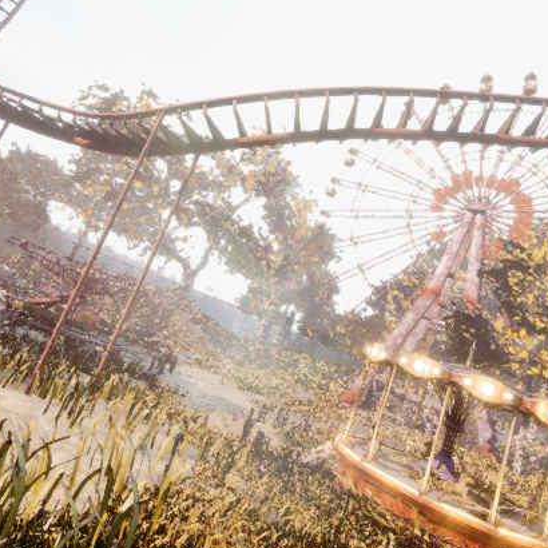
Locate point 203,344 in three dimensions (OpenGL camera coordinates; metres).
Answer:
(-8.61, -8.41, -54.65)

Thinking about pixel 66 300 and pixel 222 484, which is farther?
pixel 66 300

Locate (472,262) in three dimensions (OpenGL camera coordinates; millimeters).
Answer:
(23228, 1554, -49242)

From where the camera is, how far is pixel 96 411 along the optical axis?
12.6 meters

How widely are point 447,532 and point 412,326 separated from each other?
38.5 metres

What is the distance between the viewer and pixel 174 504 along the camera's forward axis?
313 inches

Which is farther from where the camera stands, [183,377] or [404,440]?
[404,440]

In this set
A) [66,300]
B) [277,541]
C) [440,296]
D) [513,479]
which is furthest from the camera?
[440,296]

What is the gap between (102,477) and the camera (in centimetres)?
835

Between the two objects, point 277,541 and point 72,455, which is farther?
point 72,455

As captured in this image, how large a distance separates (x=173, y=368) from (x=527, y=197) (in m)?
46.4

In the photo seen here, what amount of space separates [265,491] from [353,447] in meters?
8.56

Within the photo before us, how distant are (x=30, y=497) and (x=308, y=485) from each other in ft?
33.5

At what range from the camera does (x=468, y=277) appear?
4886cm

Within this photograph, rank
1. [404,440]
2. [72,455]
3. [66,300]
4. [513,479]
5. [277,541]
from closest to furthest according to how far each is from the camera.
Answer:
[277,541]
[72,455]
[66,300]
[513,479]
[404,440]

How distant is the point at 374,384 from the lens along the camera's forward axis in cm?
5449

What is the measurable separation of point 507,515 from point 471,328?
2074 centimetres

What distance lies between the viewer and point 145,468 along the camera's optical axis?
9.43 meters

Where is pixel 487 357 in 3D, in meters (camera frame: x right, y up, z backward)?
(16.04, -6.08, -32.29)

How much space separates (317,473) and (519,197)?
48.7m

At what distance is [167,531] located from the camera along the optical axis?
6868 millimetres

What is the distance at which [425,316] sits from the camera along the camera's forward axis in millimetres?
55426

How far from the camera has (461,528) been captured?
41.4 ft
